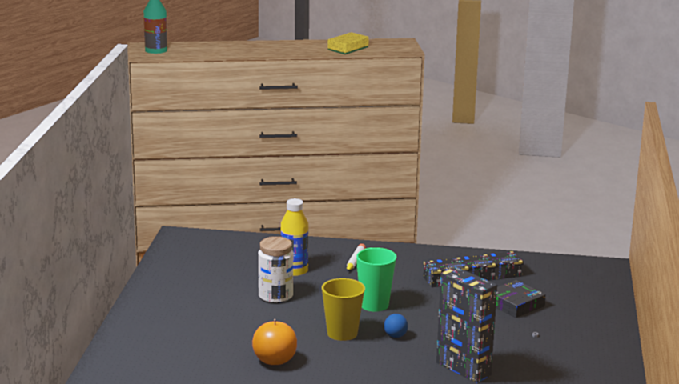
Of the pair the surface at (448, 25) and the bottle at (296, 235), the one farther out is the surface at (448, 25).
The real-world distance between the jar at (275, 270) and the bottle at (296, 235) is approximately thirteen centimetres.
The z-distance from the camera to the jar at (275, 270) is two hundred sixty-five centimetres.
The camera sees the box at (519, 298) at a depth of two hundred sixty-six centimetres.
